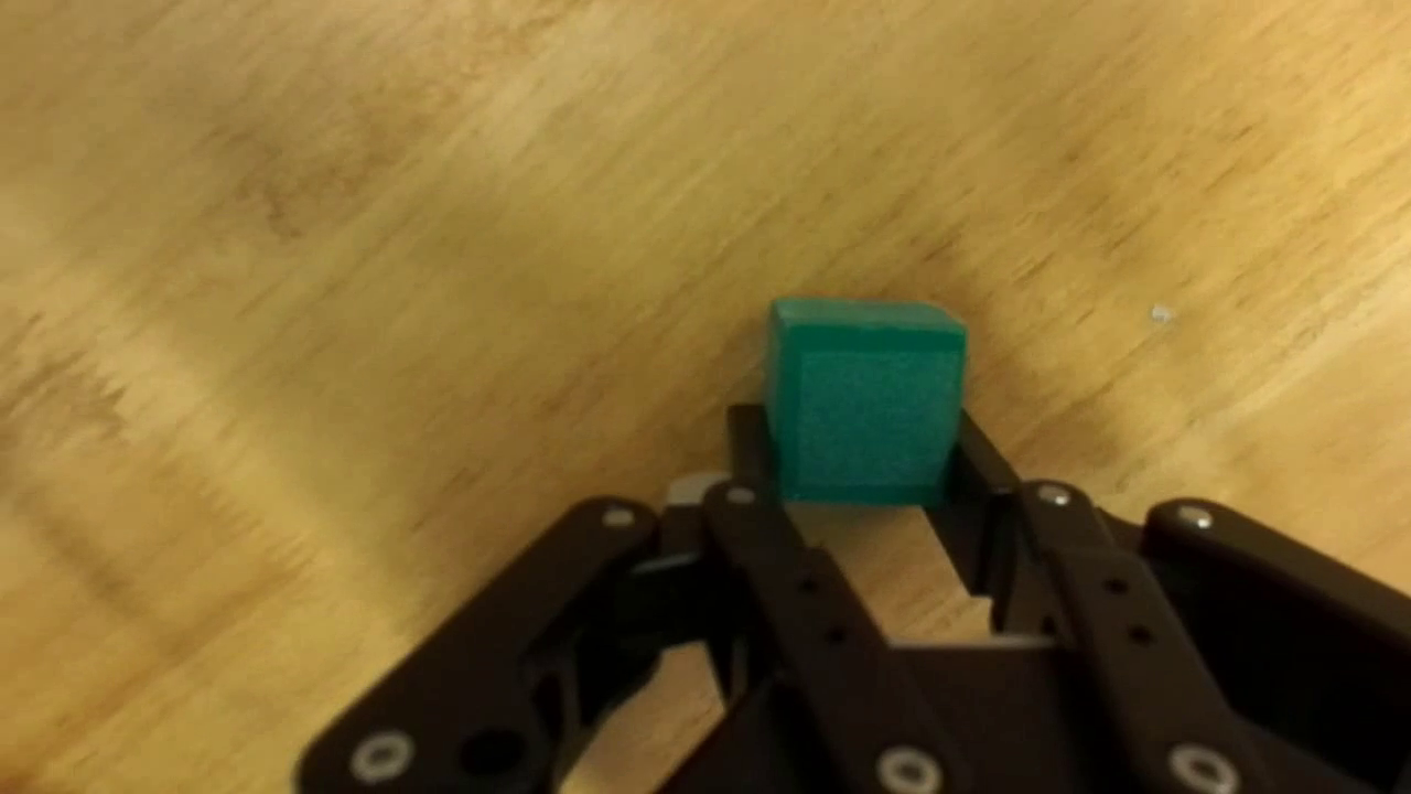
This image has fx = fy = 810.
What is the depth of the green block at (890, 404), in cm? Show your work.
Actual size ≈ 3.5 cm
Opposite edges: (766, 397), (961, 408)
Size in the image = √((961 − 766)² + (408 − 397)²) = 195 px
Distance = focal length × actual size / size in the image = 810 × 3.5 / 195 = 14.5 cm
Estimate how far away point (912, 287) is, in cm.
16.7
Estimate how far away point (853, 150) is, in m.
0.158
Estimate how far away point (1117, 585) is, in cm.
9.7
